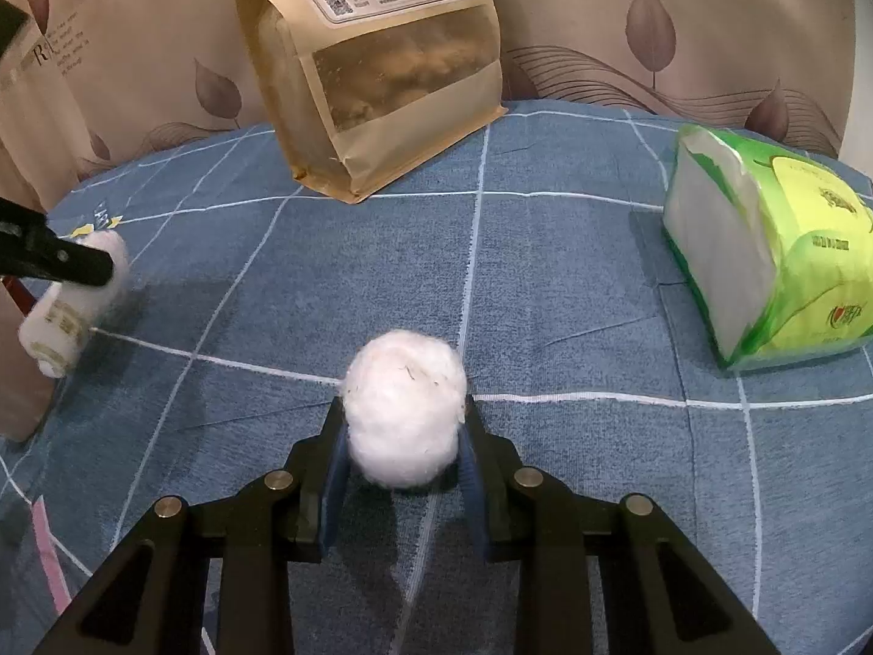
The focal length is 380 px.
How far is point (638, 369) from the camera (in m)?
0.121
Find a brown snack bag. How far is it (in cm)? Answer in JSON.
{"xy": [366, 2], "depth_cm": 15.9}
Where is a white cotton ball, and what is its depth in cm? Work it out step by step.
Pixel: (403, 391)
Opposite edges: (344, 408), (464, 408)
Span in pixels = 464 − 344 = 120 px
Physical span ≈ 3.3 cm
Depth = focal length × physical span ÷ span in pixels = 380 × 3.3 ÷ 120 = 10.4 cm
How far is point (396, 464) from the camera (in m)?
0.093
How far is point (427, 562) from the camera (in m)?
0.094
